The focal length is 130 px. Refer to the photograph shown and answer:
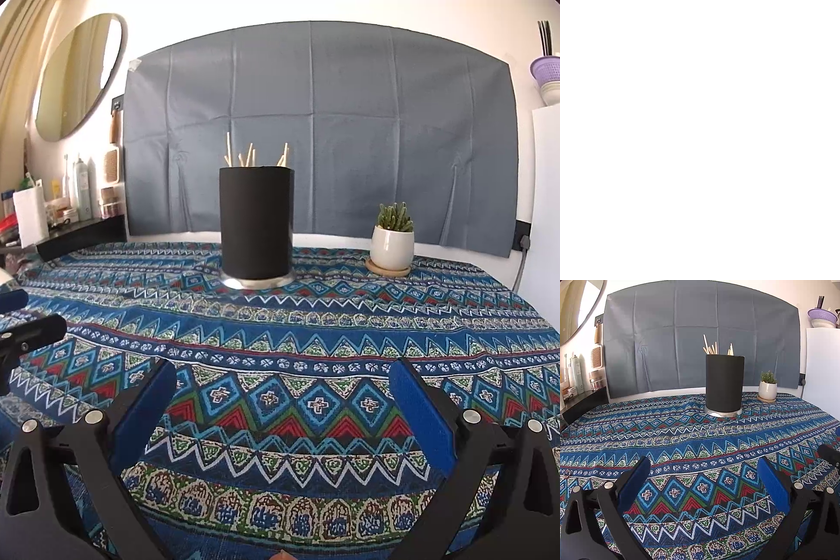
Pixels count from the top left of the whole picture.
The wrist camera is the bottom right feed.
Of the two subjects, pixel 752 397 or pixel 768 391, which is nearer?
pixel 768 391

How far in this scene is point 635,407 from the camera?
17.15 inches

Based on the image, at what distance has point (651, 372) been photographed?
0.576 metres

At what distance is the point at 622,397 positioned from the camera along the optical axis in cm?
60.4

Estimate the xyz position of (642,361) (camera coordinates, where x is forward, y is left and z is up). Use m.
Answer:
(0.546, 0.273, 0.276)

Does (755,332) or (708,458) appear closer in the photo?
(708,458)

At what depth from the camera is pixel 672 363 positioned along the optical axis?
573 mm

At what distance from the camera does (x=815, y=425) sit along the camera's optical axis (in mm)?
291

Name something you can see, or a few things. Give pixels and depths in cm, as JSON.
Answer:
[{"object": "blue patterned woven tablecloth", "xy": [682, 443], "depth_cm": 24.6}, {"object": "black cylindrical utensil holder", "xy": [724, 383], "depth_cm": 32.1}]

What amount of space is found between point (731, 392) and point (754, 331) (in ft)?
1.595

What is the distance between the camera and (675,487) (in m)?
0.158

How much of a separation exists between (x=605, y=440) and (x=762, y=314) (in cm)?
88.0

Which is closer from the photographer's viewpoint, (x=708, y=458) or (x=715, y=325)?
(x=708, y=458)

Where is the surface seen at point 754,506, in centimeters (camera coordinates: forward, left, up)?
(12.5, -6.4, -10.4)

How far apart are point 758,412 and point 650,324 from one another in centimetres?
59.7

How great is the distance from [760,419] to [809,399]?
71.5cm

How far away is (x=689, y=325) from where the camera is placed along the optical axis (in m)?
0.500

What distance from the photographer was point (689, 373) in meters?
0.608
